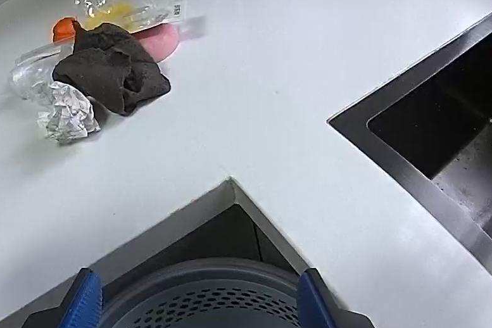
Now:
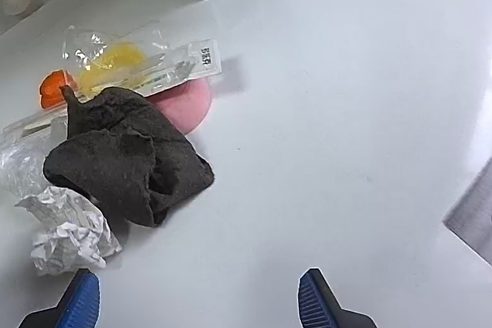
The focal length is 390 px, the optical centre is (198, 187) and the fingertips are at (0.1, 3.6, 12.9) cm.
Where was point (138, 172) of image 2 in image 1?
[118, 76]
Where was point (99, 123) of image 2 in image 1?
[96, 45]
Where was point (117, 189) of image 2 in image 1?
[102, 85]
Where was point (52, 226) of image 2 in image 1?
[54, 102]
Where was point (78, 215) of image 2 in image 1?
[73, 101]
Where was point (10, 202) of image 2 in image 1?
[20, 104]
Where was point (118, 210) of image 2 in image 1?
[101, 99]
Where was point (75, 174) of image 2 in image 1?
[75, 74]
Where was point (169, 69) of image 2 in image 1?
[150, 18]
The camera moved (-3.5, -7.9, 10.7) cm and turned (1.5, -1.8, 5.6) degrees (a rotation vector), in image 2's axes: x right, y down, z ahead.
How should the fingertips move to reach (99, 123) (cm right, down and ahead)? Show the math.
Same point in image 1: (96, 45)
Lens distortion: too large to triangulate
Depth by eye: about 26.7 cm
Right of the camera: about -7.0 cm
Down from the camera: about -4.6 cm
From the fingertips = (right, down, depth) - fingertips = (-7.0, -4.6, 26.7) - (0.1, 3.6, 12.9) = (-7.1, -8.2, 13.8) cm
If I closed now, would that point be between the fingertips? no
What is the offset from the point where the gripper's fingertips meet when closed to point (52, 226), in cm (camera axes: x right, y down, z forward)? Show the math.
Same point in image 1: (54, 102)
Lens distortion: too large to triangulate
Depth by eye: about 24.2 cm
Right of the camera: about -9.5 cm
Down from the camera: about 2.5 cm
From the fingertips = (right, down, depth) - fingertips = (-9.5, 2.5, 24.2) - (0.1, 3.6, 12.9) = (-9.6, -1.1, 11.3) cm
If I closed now, would that point be between the fingertips? no
